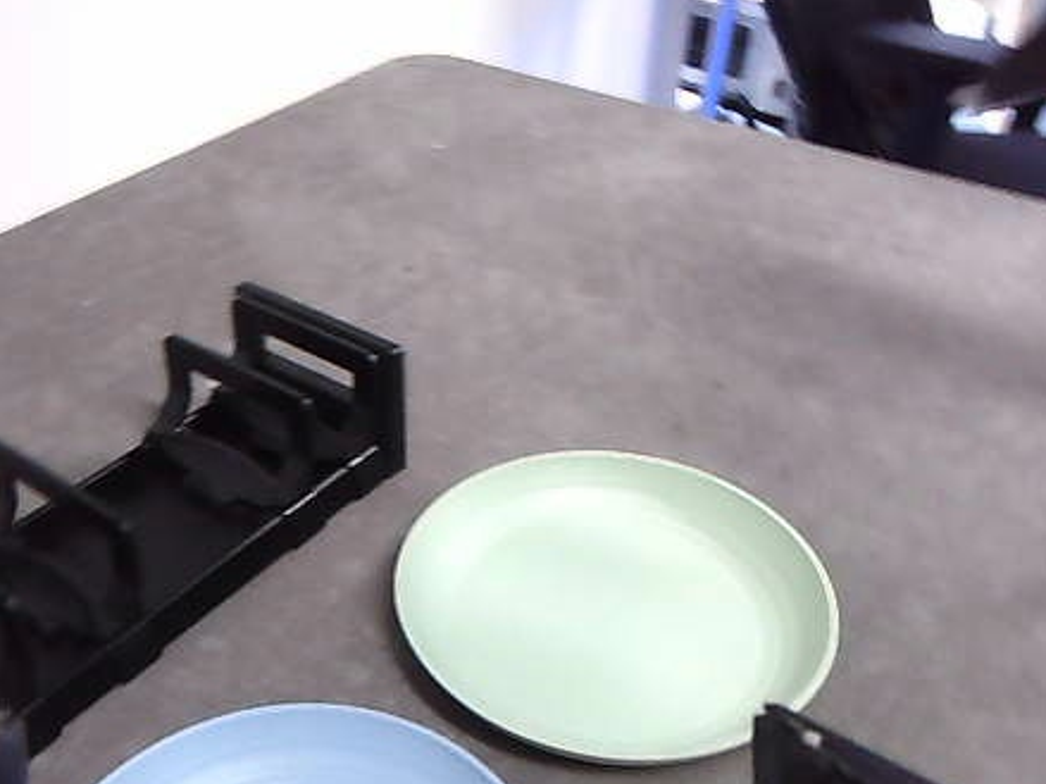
**Question:** How far is the black rack from me, looking through this camera?
**Answer:** Estimated at 507 mm.

**Question:** I'm curious how wide the green plate is.
**Answer:** Roughly 202 mm.

**Question:** The green plate located at (615, 604) from the black rack located at (65, 596), distance?
**Answer:** About 261 mm, straight-line.

